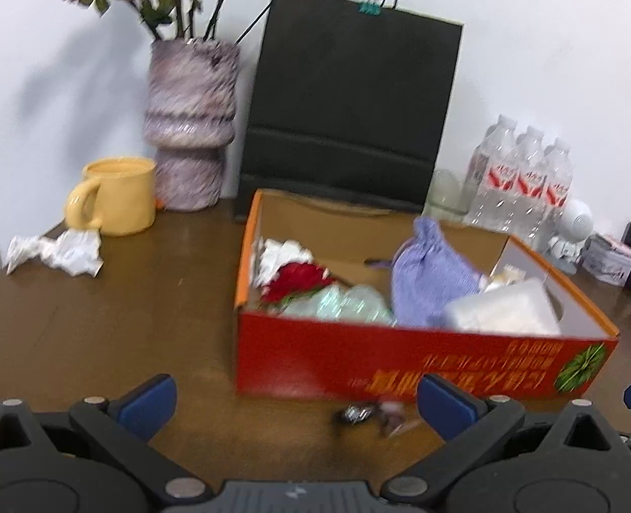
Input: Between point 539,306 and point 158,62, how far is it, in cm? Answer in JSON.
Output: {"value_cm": 50.7}
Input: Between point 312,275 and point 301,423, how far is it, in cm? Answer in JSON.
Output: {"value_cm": 12.5}
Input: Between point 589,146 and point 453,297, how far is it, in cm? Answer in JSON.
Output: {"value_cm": 55.7}
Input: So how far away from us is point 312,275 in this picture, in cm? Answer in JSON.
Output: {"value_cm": 31.0}
